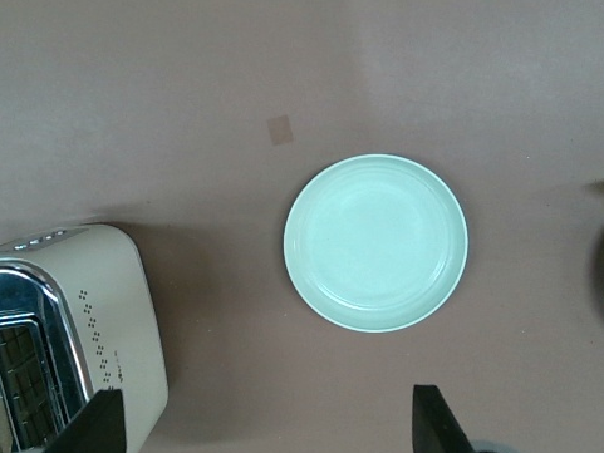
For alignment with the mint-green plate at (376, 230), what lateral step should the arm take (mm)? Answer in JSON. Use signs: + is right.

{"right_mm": 91}

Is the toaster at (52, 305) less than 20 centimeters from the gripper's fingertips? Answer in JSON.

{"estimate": false}

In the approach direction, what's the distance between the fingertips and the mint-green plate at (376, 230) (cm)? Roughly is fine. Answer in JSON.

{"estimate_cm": 38}

